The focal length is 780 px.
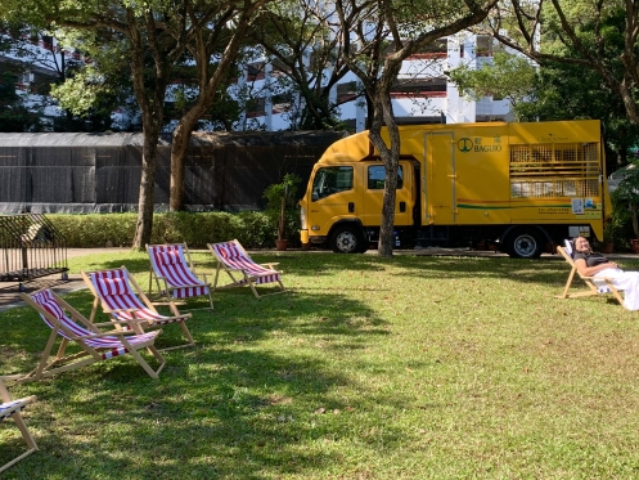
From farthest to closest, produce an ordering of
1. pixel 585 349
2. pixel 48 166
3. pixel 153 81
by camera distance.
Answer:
pixel 153 81, pixel 48 166, pixel 585 349

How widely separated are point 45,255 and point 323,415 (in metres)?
13.6

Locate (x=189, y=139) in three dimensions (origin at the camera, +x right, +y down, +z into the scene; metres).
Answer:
(-3.67, -2.83, 21.83)

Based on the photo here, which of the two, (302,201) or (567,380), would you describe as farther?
(302,201)

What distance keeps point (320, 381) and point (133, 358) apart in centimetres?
197

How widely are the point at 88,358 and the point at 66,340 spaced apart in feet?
2.24

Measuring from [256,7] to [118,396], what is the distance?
1265 cm

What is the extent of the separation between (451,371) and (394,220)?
1071cm

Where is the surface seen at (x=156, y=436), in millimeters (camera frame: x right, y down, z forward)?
(-1080, 1301, 5073)

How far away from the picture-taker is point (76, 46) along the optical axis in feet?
78.1

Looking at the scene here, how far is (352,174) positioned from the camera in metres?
18.5

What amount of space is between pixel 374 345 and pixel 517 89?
24338 mm

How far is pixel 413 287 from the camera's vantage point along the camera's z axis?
12222 mm

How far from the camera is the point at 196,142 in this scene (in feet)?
76.4

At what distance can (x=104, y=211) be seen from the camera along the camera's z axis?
76.9 feet

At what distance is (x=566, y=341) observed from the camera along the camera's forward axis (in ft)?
26.6

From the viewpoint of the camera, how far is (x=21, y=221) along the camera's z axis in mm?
13720

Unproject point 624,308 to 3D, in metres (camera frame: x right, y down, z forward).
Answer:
(3.96, 0.89, 10.31)

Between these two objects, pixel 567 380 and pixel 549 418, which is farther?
pixel 567 380

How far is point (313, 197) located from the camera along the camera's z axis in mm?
18639

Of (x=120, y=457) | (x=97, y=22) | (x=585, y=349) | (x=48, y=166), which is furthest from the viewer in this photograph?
(x=48, y=166)

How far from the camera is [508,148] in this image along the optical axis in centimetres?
1748

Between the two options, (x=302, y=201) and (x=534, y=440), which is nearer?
(x=534, y=440)
